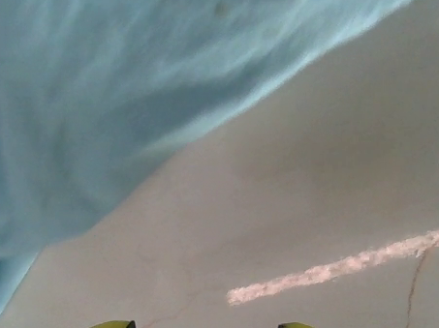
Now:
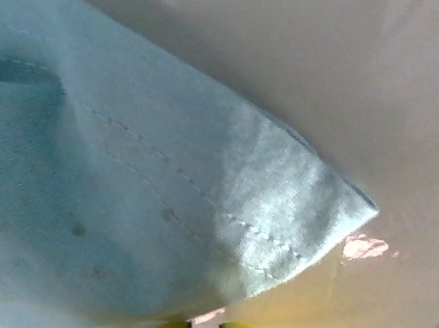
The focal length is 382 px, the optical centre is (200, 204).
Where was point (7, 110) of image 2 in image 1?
out of view
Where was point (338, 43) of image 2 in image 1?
out of view
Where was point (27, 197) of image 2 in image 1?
out of view
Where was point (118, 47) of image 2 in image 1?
out of view
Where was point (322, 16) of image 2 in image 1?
out of view
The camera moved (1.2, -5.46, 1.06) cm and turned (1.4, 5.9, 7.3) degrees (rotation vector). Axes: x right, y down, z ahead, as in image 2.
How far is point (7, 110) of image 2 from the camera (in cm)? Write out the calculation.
Match in image 1: out of view, so can't triangulate
Estimated depth ~ 6.6 cm
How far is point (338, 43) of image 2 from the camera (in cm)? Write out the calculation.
Match in image 1: out of view, so can't triangulate
Estimated depth ~ 6.1 cm
